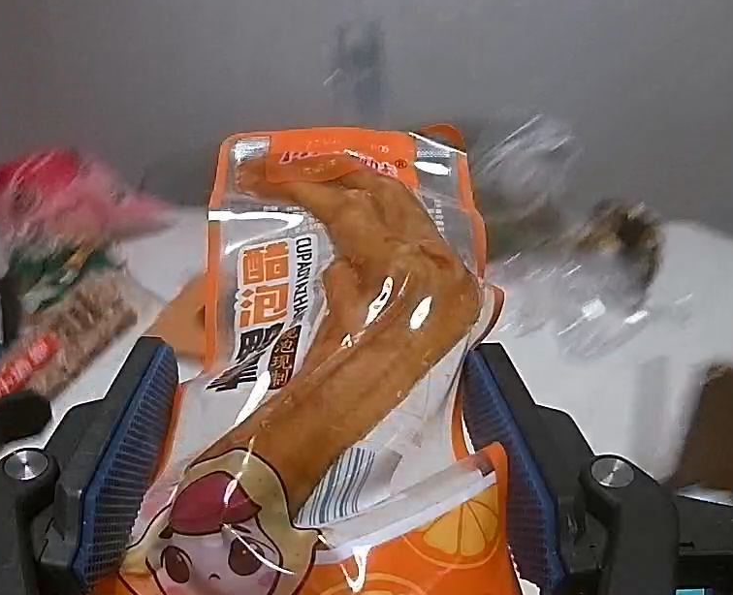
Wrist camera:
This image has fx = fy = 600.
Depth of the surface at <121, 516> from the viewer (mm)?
84 mm
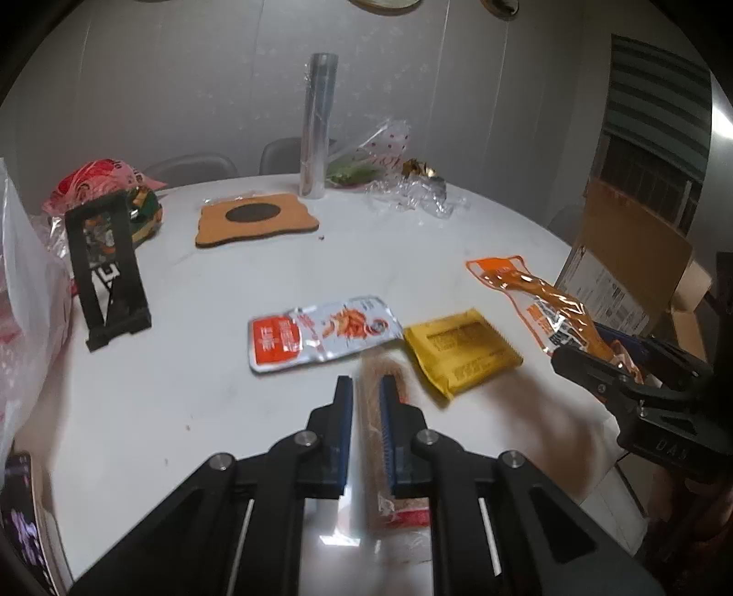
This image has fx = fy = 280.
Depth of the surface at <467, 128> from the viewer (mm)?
1143 mm
